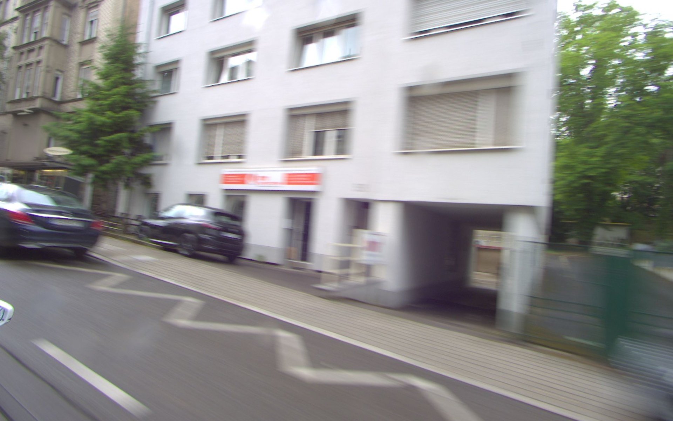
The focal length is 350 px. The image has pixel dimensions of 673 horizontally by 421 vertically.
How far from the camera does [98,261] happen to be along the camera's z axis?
7.89 metres

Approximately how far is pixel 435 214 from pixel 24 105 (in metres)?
24.9

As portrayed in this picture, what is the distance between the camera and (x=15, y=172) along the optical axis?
20456 millimetres

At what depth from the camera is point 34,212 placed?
21.9 ft

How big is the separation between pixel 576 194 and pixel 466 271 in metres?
17.7

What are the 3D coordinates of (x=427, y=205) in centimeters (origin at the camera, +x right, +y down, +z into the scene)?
(267, -43, 1034)

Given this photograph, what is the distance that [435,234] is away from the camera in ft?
43.4

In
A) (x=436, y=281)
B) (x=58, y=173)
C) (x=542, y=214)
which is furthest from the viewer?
(x=58, y=173)

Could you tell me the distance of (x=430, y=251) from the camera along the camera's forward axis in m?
12.9

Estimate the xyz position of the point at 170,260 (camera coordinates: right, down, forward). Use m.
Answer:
(-4.36, 1.02, 8.99)

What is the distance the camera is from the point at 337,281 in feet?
32.0

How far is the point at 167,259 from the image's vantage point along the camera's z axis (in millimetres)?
9114

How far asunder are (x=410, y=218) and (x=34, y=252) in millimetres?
9559

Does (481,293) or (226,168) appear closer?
(226,168)

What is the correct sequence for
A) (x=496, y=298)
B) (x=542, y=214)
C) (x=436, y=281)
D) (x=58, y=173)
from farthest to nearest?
(x=58, y=173) → (x=496, y=298) → (x=436, y=281) → (x=542, y=214)

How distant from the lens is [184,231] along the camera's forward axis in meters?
10.2

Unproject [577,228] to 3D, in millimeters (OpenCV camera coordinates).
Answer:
(21814, 753, 31506)

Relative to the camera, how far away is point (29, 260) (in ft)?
22.8

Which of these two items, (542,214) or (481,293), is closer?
(542,214)

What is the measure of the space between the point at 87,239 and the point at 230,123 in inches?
327

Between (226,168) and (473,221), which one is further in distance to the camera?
(473,221)

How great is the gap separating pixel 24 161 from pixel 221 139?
14.7 metres

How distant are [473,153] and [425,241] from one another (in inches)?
162
